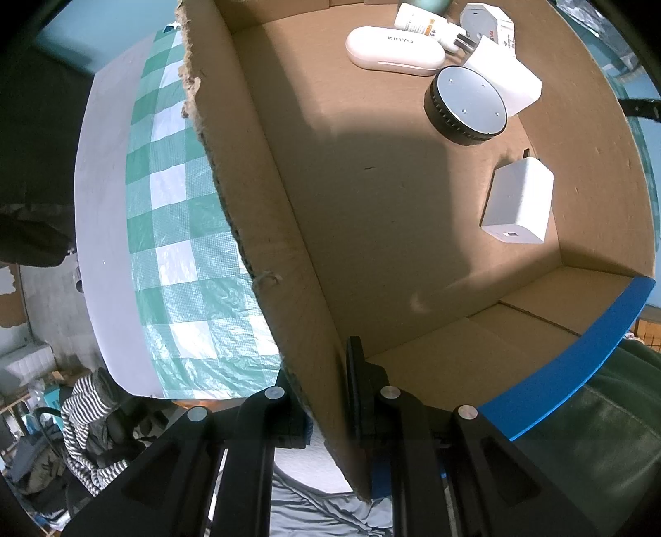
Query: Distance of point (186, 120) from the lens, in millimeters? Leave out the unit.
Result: 170
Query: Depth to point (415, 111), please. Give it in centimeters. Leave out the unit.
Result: 14.9
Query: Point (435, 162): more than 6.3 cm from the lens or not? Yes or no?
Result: yes
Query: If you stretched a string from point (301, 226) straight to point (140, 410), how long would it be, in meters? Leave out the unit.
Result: 1.263
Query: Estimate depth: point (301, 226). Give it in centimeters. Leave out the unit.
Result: 16.1
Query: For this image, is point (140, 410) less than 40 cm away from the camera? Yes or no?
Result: no
